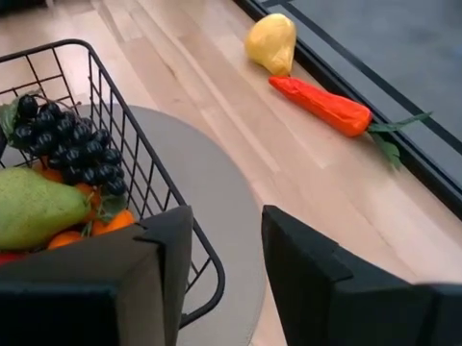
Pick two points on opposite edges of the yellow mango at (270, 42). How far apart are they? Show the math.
Actual size: about 7.2 cm
Endpoints: (246, 39), (293, 46)
Size in pixels = sqrt((293 - 246)^2 + (46 - 39)^2) = 48 px
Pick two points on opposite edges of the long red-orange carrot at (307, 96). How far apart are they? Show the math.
Actual size: about 15.2 cm
Endpoints: (270, 78), (367, 126)
Size in pixels = sqrt((367 - 270)^2 + (126 - 78)^2) = 108 px
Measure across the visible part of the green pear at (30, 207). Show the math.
Actual size: about 7.1 cm
Endpoints: (30, 169), (30, 248)
Size in pixels = 248 - 169 = 79 px
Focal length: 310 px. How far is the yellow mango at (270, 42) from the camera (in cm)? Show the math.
Depth = focal length * actual size / size in pixels = 310 * 7.2 / 48 = 46.5 cm
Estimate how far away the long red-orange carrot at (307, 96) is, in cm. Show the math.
Depth = focal length * actual size / size in pixels = 310 * 15.2 / 108 = 43.6 cm
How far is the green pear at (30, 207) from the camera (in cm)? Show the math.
Depth = focal length * actual size / size in pixels = 310 * 7.1 / 79 = 27.9 cm
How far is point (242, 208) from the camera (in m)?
0.37
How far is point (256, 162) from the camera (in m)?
0.40
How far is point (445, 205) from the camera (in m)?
0.38
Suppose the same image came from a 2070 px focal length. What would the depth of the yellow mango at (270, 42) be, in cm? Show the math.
Depth = focal length * actual size / size in pixels = 2070 * 7.2 / 48 = 310.5 cm
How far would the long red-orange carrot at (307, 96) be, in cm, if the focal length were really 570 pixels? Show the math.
Depth = focal length * actual size / size in pixels = 570 * 15.2 / 108 = 80.2 cm
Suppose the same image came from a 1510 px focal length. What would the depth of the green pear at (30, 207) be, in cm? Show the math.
Depth = focal length * actual size / size in pixels = 1510 * 7.1 / 79 = 135.7 cm
